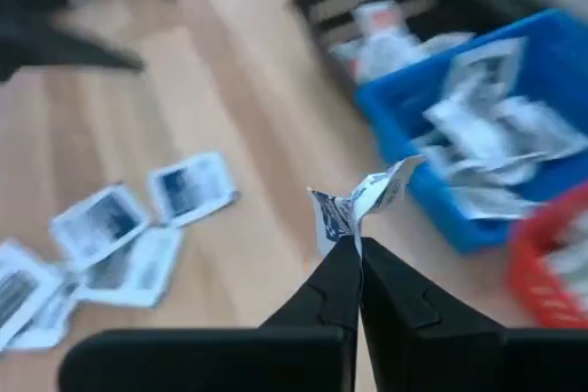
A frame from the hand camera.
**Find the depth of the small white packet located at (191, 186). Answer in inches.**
I'd say 10.0 inches.

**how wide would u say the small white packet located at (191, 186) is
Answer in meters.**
0.051 meters, roughly.

